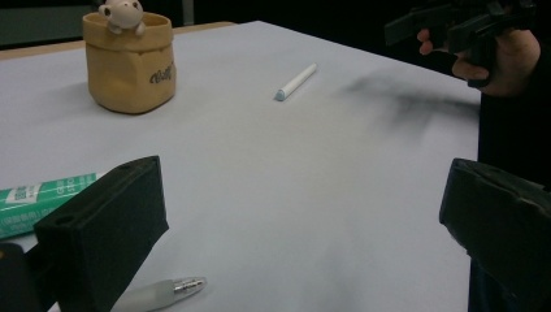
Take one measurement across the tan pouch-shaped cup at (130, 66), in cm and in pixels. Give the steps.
Real size ≈ 7.3 cm
Opposite edges: (127, 30), (135, 113)
Apparent size = √((135 − 127)² + (113 − 30)²) = 83 px
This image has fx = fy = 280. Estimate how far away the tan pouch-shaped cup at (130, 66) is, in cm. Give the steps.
Distance from the camera = focal length × real size / apparent size = 280 × 7.3 / 83 = 24.6 cm
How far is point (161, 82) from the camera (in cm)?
27.6
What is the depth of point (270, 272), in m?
0.159
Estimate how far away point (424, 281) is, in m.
0.168
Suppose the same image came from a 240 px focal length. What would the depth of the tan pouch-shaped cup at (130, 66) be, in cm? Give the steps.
Distance from the camera = focal length × real size / apparent size = 240 × 7.3 / 83 = 21.1 cm
